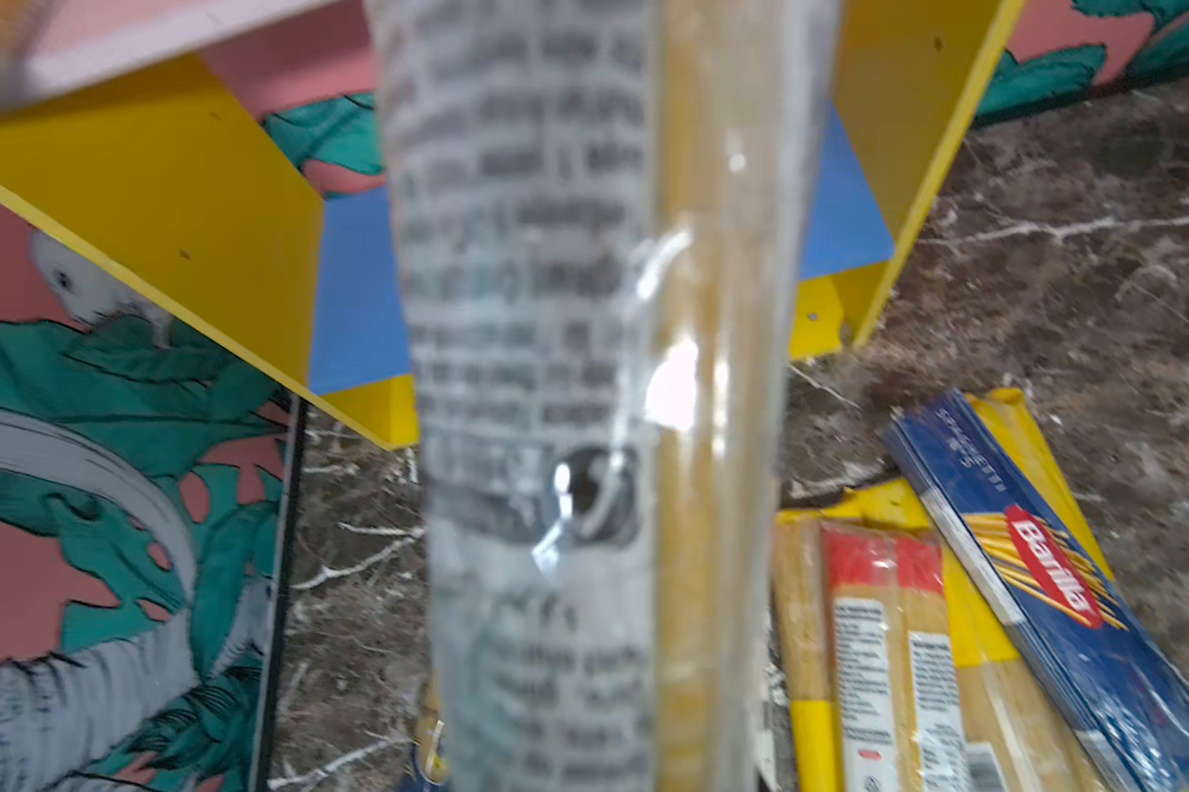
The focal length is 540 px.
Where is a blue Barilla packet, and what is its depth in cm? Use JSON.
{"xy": [1155, 744], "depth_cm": 33.9}
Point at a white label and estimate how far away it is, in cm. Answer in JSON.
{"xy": [939, 724], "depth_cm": 37.6}
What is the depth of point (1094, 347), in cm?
49.8
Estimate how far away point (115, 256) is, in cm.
31.6
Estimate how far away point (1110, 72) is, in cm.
61.7
